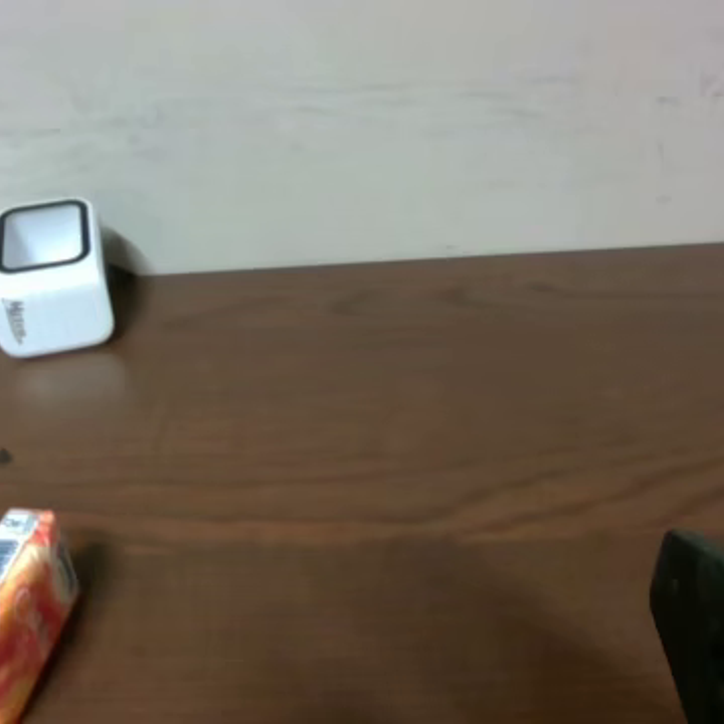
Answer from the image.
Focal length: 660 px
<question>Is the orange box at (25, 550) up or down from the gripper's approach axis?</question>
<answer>down</answer>
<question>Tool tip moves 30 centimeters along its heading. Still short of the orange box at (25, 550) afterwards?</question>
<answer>No.</answer>
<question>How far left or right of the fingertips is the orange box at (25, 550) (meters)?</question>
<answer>left 0.114</answer>
